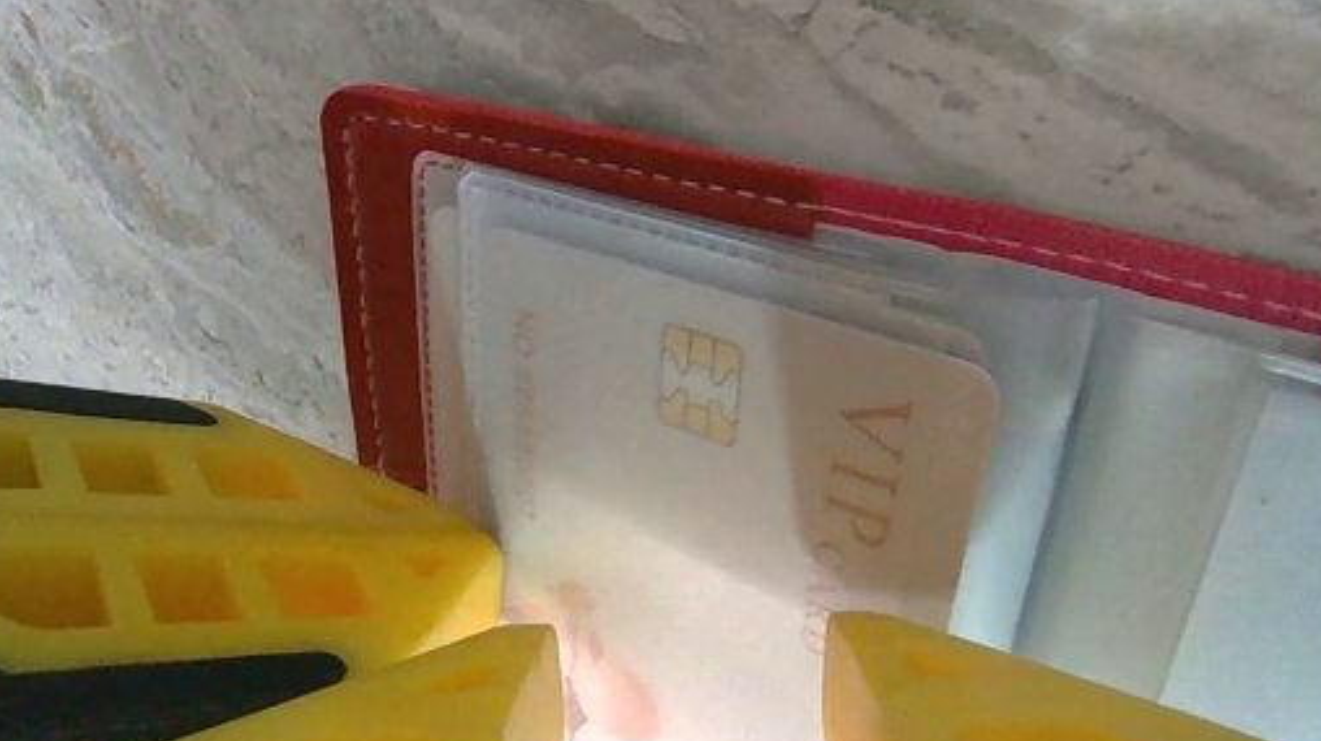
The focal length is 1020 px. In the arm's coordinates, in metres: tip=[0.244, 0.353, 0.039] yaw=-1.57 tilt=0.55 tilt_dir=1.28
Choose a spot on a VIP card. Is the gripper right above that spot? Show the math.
VIP card: at (732, 440)
Spot straight below the gripper: (759, 592)
Error right in the picture ≈ -0.002 m
Error up in the picture ≈ 0.017 m
Picture right, in the arm's axes = (cos(yaw), sin(yaw)) = (cos(-1.57), sin(-1.57)) = (0.001, -1.000)
Picture up, in the arm's axes = (-sin(yaw), cos(yaw)) = (1.000, 0.001)
Move = error right · picture right + error up · picture up = -0.002 · (0.001, -1.000) + 0.017 · (1.000, 0.001) = (0.017, 0.002) m
New position = tip + move = (0.244, 0.353) + (0.017, 0.002) = (0.261, 0.355) m
Length of the move = √(0.017² + 0.002²) = 0.017 m
Lined up (within 0.02 m)? 0.017 < 0.02, so yes
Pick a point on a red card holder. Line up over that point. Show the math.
Red card holder: at (380, 284)
Spot straight below the gripper: (759, 592)
Error right in the picture ≈ -0.051 m
Error up in the picture ≈ 0.026 m
Picture right, in the arm's axes = (cos(yaw), sin(yaw)) = (cos(-1.57), sin(-1.57)) = (0.001, -1.000)
Picture up, in the arm's axes = (-sin(yaw), cos(yaw)) = (1.000, 0.001)
Move = error right · picture right + error up · picture up = -0.051 · (0.001, -1.000) + 0.026 · (1.000, 0.001) = (0.026, 0.051) m
New position = tip + move = (0.244, 0.353) + (0.026, 0.051) = (0.270, 0.404) m
Length of the move = √(0.026² + 0.051²) = 0.057 m
Lined up already (within 0.02 m)? 0.057 ≥ 0.02, so no
